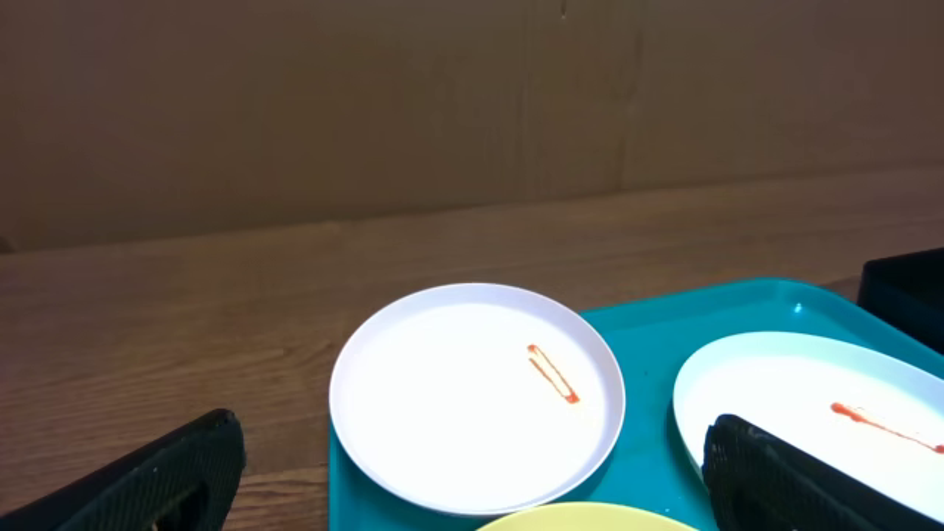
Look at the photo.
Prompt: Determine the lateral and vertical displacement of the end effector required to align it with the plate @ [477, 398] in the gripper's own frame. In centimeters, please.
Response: Right 0.2 centimeters / down 14.9 centimeters.

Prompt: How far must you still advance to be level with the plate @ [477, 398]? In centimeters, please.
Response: Around 18.0 centimeters.

